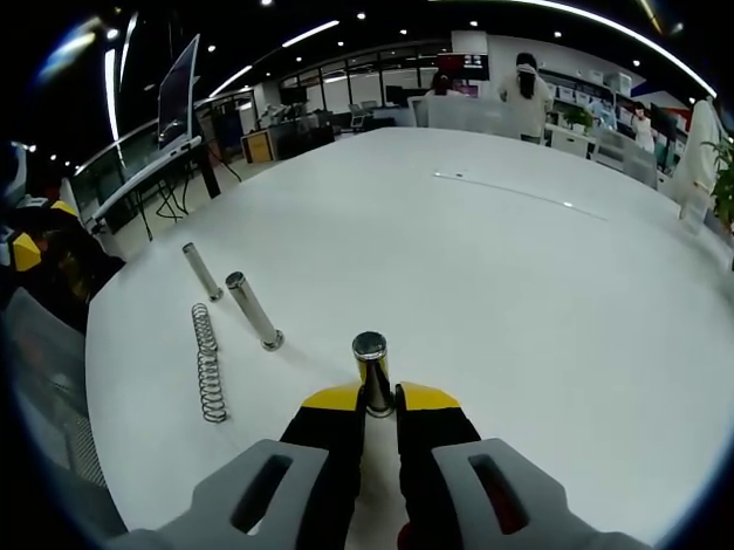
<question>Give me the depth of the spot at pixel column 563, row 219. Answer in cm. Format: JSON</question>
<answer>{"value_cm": 23.8}</answer>
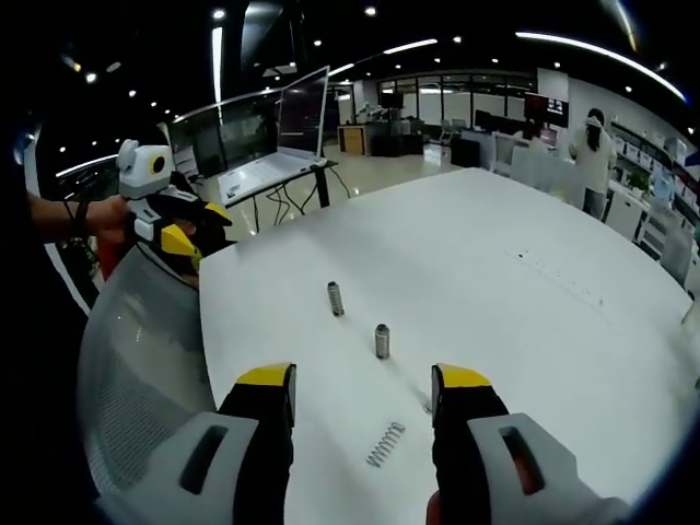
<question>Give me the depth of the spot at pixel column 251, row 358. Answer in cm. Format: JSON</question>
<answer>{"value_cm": 27.8}</answer>
